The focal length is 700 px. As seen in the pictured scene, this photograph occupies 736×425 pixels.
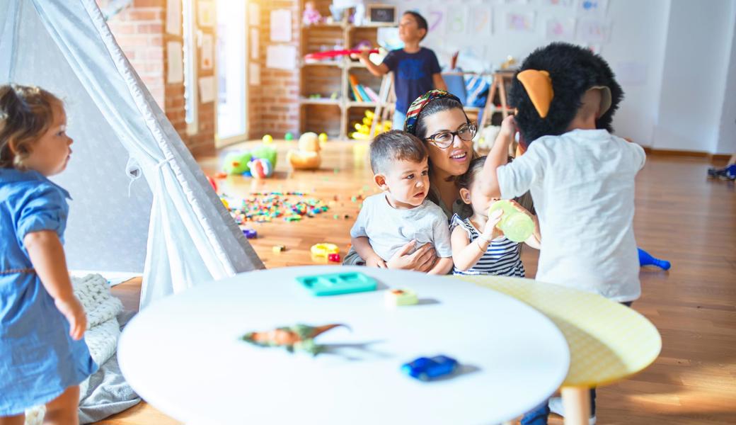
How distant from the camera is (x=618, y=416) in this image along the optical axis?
174cm

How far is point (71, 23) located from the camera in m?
2.13

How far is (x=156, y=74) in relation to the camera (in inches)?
198

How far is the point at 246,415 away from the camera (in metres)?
0.75

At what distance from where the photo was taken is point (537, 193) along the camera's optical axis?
4.26 ft

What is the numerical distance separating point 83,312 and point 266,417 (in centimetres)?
61

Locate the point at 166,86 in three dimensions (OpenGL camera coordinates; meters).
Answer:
(-1.47, 0.92, -5.09)

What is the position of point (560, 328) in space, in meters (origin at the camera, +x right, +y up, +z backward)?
(0.30, -0.18, -1.10)

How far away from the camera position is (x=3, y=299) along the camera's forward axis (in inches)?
47.2

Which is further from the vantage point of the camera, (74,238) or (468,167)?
(74,238)

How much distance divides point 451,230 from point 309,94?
6.30 metres

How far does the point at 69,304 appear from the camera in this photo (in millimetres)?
1163

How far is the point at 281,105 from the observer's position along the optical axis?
7.66 metres

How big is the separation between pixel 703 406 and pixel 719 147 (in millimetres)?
6029

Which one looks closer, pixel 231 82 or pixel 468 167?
pixel 468 167

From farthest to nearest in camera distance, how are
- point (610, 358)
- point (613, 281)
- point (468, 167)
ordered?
point (468, 167)
point (613, 281)
point (610, 358)

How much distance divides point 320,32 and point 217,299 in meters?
6.97

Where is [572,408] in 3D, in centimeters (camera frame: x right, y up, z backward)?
(31, -29, -105)

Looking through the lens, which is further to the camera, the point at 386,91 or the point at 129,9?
the point at 386,91

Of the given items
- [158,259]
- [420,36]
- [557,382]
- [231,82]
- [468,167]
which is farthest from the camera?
[231,82]

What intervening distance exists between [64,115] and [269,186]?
343 cm

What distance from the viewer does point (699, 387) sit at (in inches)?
75.6

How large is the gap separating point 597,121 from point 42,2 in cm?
171
